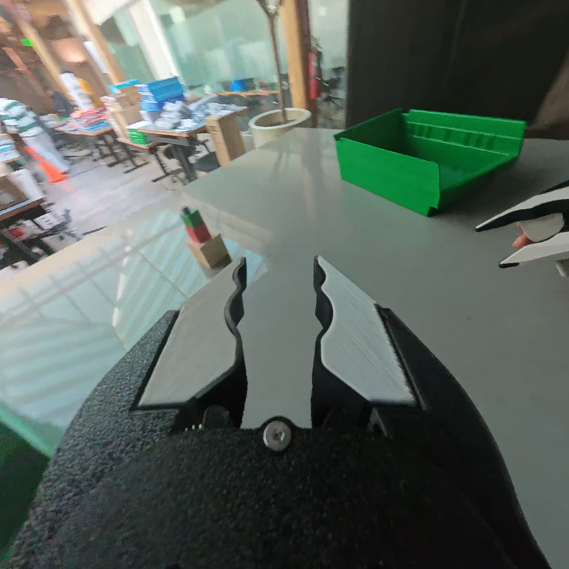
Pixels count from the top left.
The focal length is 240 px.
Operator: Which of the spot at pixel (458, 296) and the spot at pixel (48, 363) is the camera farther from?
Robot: spot at pixel (48, 363)
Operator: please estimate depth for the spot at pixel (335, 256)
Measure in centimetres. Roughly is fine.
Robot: 42
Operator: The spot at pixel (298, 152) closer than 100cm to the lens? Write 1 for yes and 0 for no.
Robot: 1
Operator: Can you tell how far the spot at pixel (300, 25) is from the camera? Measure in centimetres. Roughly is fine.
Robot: 194
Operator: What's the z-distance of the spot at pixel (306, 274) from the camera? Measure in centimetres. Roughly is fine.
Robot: 41
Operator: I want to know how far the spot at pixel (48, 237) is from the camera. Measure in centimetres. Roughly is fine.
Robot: 310
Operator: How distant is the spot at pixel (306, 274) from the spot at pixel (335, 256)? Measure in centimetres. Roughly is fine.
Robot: 6
